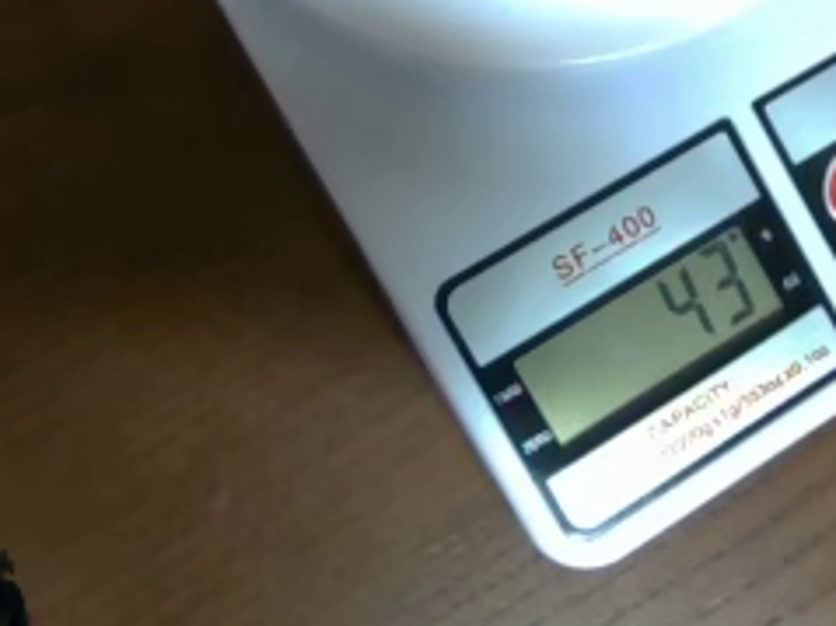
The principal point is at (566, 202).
Relative to the camera, what is the 3D location of the display? Give three values in metres along the axes x forward, y left, z up.
Answer:
(0.219, -0.018, -0.024)
